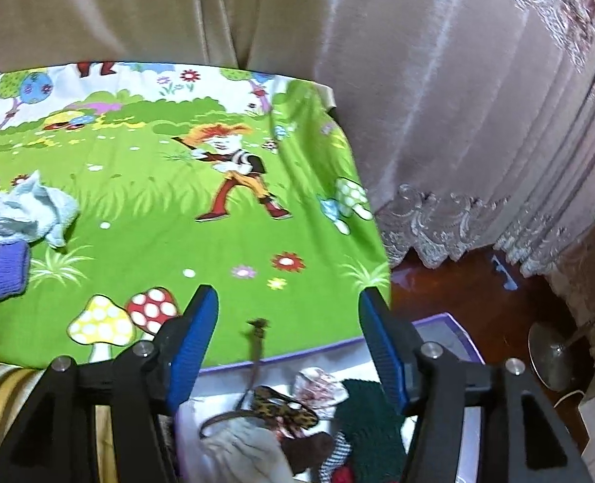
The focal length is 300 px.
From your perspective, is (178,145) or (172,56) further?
(172,56)

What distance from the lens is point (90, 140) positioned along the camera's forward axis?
0.39m

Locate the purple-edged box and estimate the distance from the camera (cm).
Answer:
(445, 323), 31.7 cm

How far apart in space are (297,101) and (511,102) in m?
0.63

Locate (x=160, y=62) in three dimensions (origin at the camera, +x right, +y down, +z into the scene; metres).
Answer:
(-0.311, -0.400, 0.537)

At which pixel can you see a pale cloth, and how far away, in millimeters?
[246,455], 209 millimeters

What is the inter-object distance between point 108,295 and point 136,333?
50 millimetres

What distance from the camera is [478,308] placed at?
1.21 metres

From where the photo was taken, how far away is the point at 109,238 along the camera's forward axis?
0.922ft

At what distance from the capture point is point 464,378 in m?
0.06

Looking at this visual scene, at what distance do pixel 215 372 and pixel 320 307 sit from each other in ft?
0.41

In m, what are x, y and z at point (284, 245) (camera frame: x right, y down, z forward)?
(-0.015, 0.005, 0.344)

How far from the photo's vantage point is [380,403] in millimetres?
286

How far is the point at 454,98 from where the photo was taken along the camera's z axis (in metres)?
0.61

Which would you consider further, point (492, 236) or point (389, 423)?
point (492, 236)

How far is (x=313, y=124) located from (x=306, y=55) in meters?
0.27

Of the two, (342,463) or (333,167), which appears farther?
(333,167)

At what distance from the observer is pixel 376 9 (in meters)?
0.45

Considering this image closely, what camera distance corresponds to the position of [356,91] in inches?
23.58

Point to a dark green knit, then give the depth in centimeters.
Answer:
[367, 425], 26.6 centimeters
